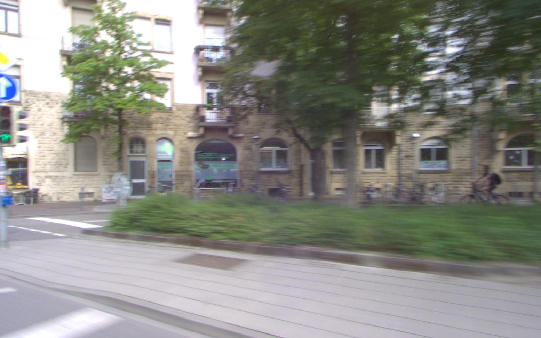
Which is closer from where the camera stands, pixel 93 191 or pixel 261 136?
pixel 93 191

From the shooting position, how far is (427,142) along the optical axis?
22.4 metres

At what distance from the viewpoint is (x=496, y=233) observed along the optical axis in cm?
514

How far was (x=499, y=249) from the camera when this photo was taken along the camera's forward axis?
4.67 metres

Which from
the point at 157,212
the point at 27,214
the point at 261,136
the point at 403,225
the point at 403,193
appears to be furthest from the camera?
the point at 261,136

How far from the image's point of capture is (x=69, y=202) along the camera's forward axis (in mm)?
18022

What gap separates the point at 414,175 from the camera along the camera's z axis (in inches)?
877

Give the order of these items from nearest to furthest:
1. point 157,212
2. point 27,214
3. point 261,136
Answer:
point 157,212 < point 27,214 < point 261,136

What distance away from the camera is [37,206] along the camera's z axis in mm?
16471

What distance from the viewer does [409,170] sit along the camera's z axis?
2239 centimetres

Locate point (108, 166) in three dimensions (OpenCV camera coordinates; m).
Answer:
(-9.51, -0.13, 19.65)

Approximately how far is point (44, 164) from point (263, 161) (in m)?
12.7

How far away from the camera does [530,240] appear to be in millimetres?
4709

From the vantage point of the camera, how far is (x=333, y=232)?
5.83 meters

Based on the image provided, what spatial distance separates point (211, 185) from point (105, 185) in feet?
28.8

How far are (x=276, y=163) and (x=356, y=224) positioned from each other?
1681cm

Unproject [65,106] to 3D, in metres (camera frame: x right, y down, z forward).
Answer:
(-9.53, -2.79, 15.62)

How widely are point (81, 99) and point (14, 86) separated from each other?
9.31m

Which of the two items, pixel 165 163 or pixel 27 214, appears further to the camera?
pixel 165 163

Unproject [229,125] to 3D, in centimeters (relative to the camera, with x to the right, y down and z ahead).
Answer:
(-251, -259, 2101)

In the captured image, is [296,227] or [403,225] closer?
[403,225]

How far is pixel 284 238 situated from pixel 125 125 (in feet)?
44.4

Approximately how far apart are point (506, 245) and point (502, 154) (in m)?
19.8
